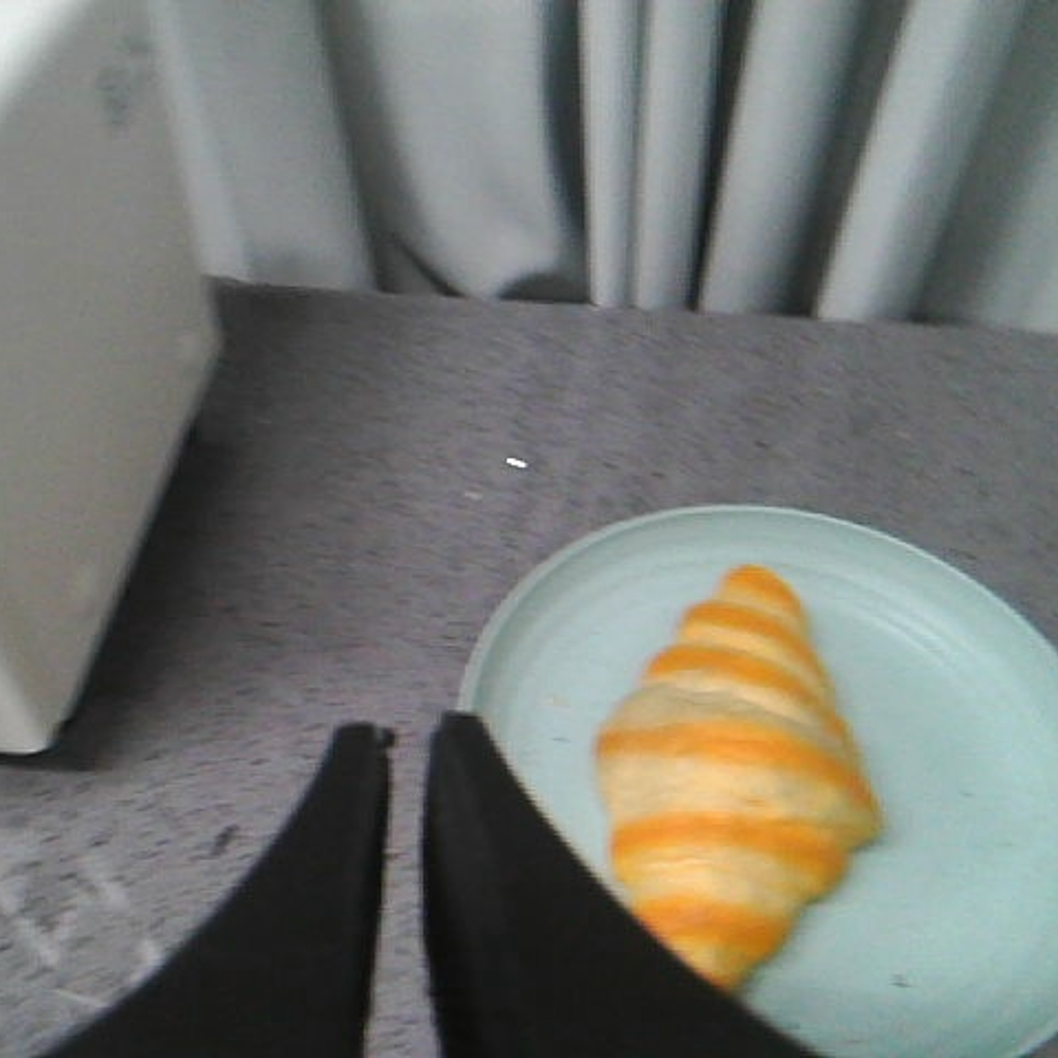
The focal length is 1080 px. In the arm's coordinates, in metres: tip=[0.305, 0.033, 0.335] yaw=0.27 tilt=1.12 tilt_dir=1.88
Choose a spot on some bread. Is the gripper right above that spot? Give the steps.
Bread: pixel (732, 783)
Spot straight below the gripper: below the picture
Gap right in the picture ≈ 0.072 m
Gap up in the picture ≈ 0.093 m
Picture right, in the arm's axes = (cos(yaw), sin(yaw)) = (cos(0.27), sin(0.27)) = (0.964, 0.267)
Picture up, in the arm's axes = (-sin(yaw), cos(yaw)) = (-0.267, 0.964)
Move = gap right × picture right + gap up × picture up = 0.072 × (0.964, 0.267) + 0.093 × (-0.267, 0.964) = (0.045, 0.109) m
New position = tip + move = (0.305, 0.033) + (0.045, 0.109) = (0.350, 0.142) m
Distance to move = √(0.045² + 0.109²) = 0.118 m
Lined up (within 0.02 m)? 0.118 ≥ 0.02, so no
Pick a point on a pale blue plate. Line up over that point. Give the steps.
Pale blue plate: pixel (964, 942)
Spot straight below the gripper: below the picture
Gap right in the picture ≈ 0.135 m
Gap up in the picture ≈ 0.062 m
Picture right, in the arm's axes = (cos(yaw), sin(yaw)) = (cos(0.27), sin(0.27)) = (0.964, 0.267)
Picture up, in the arm's axes = (-sin(yaw), cos(yaw)) = (-0.267, 0.964)
Move = gap right × picture right + gap up × picture up = 0.135 × (0.964, 0.267) + 0.062 × (-0.267, 0.964) = (0.114, 0.096) m
New position = tip + move = (0.305, 0.033) + (0.114, 0.096) = (0.419, 0.129) m
Distance to move = √(0.114² + 0.096²) = 0.149 m
Lined up before moving (within 0.02 m)? 0.149 ≥ 0.02, so no
